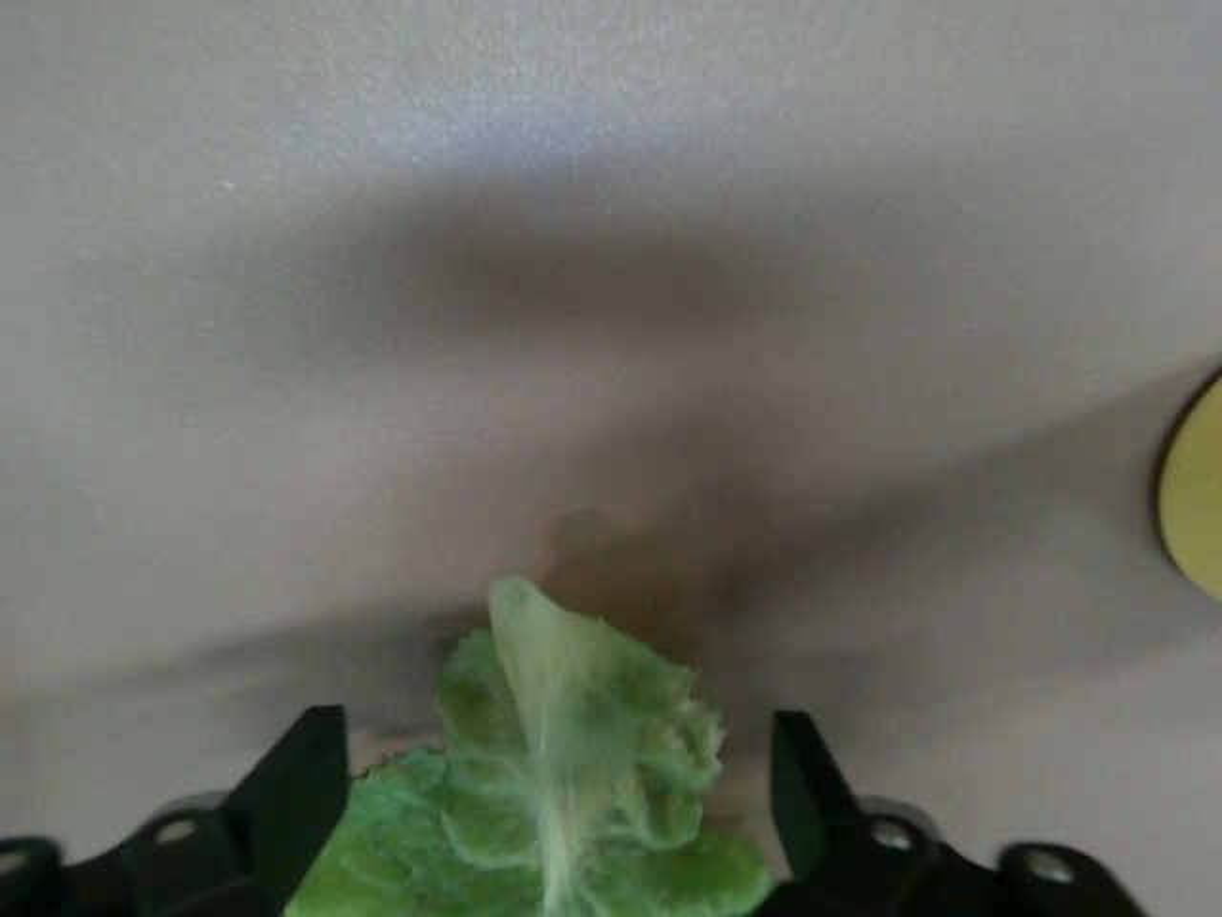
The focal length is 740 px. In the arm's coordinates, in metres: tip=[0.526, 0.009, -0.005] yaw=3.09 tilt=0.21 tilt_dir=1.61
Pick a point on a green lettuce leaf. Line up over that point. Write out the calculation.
Green lettuce leaf: at (558, 803)
Spot straight below the gripper: (567, 730)
Gap right in the image ≈ -0.002 m
Gap up in the image ≈ -0.005 m
Image right, in the arm's axes = (cos(yaw), sin(yaw)) = (cos(3.09), sin(3.09)) = (-0.999, 0.052)
Image up, in the arm's axes = (-sin(yaw), cos(yaw)) = (-0.052, -0.999)
Move = gap right × image right + gap up × image up = -0.002 × (-0.999, 0.052) + (-0.005) × (-0.052, -0.999) = (0.002, 0.005) m
Goal = tip + move = (0.526, 0.009) + (0.002, 0.005) = (0.528, 0.014) m
Distance to move = √(0.002² + 0.005²) = 0.005 m
Lined up already (within 0.02 m)? 0.005 < 0.02, so yes
